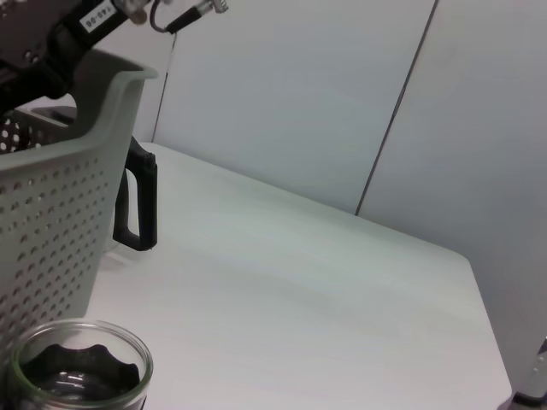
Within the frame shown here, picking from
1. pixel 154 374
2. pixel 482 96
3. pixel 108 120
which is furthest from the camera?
pixel 482 96

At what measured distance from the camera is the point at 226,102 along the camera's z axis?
2.913ft

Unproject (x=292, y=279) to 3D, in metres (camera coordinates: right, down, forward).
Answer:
(0.027, 0.078, 0.568)

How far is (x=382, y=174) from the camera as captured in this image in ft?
2.811

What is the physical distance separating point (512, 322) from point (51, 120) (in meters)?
0.780

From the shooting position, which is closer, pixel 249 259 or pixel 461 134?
pixel 249 259

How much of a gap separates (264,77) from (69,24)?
586mm

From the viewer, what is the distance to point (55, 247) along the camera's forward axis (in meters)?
0.292

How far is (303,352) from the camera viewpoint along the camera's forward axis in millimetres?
440

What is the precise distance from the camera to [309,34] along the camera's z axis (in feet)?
2.722

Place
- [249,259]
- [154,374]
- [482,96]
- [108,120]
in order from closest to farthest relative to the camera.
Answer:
[108,120] → [154,374] → [249,259] → [482,96]

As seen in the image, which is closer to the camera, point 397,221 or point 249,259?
point 249,259

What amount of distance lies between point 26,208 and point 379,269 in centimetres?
50.1

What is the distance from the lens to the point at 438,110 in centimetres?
81.4

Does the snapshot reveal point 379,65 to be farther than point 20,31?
Yes

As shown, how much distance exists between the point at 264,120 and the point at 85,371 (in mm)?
634

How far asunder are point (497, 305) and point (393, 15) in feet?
1.624

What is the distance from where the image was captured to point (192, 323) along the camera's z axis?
0.430 metres

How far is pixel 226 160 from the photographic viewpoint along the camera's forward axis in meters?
0.914

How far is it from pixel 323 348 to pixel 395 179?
18.18 inches

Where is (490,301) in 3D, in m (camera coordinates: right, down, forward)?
(0.367, 0.153, 0.868)

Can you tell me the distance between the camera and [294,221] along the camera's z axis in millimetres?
750

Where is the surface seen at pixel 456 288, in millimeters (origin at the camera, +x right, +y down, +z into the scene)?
(249, 105, 691)
